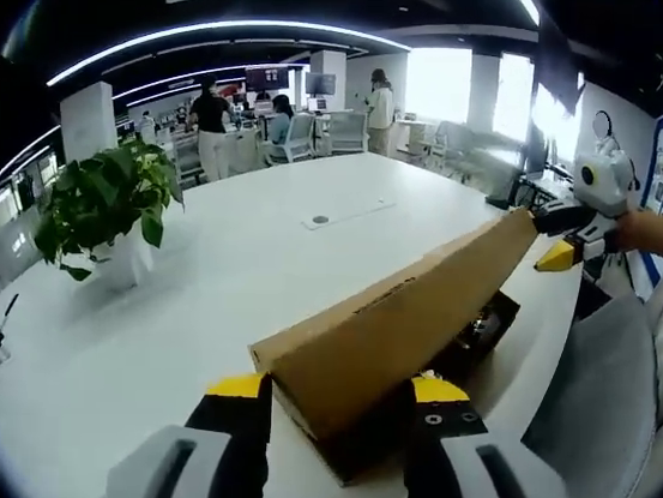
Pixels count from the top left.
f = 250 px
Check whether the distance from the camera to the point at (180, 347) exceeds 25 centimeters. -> Yes.
